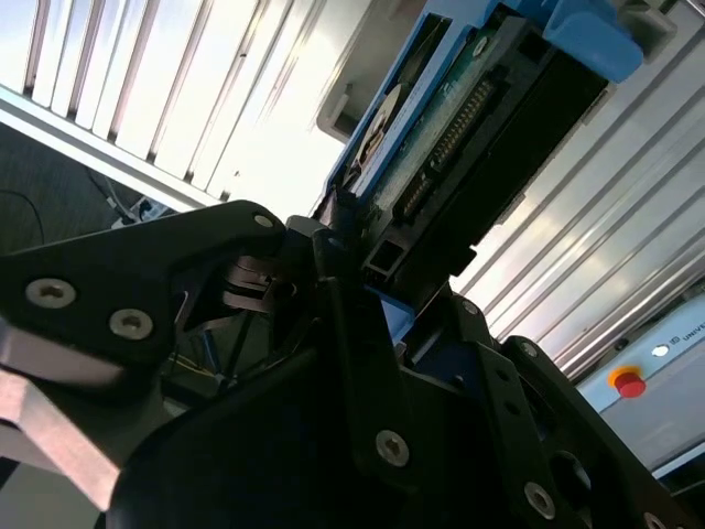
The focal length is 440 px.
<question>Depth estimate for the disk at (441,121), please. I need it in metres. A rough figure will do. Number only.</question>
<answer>0.11</answer>
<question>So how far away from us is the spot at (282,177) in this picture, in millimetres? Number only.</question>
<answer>436</answer>
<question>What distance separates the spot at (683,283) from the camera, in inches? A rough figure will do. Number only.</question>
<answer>19</answer>
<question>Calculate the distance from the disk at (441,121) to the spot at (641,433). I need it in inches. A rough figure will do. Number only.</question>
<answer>25</answer>
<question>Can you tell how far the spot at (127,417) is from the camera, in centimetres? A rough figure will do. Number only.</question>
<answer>7</answer>
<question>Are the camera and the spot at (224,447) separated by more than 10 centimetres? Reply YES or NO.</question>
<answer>NO.</answer>
